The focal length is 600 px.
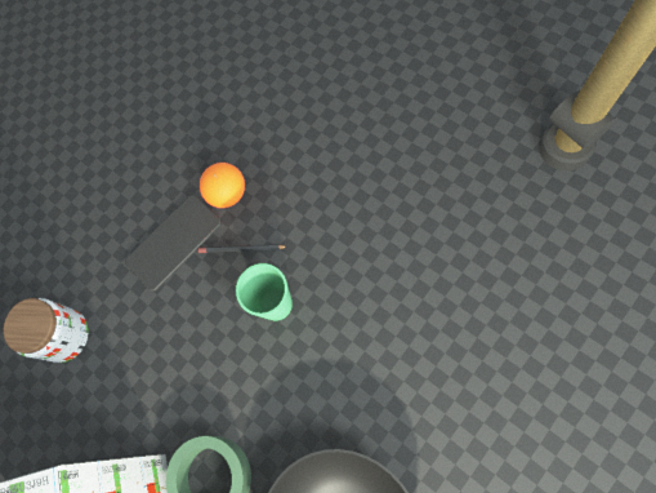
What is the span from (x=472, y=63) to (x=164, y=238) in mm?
566

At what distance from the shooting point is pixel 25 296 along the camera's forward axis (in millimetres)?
938

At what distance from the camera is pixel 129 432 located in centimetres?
86.1

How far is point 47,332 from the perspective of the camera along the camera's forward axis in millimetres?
804

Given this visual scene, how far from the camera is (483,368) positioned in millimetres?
839

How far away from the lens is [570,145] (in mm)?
853

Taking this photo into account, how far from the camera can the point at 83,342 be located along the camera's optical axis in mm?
891

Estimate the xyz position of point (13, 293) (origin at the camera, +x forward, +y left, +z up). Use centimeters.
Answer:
(94.1, 52.0, -7.9)

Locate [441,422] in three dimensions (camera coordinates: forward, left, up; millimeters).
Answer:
(826, -144, -227)

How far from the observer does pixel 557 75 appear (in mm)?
945

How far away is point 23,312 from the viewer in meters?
0.815

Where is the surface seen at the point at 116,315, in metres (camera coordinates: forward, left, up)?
(0.912, 0.331, -0.108)

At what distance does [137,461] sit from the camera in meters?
0.749
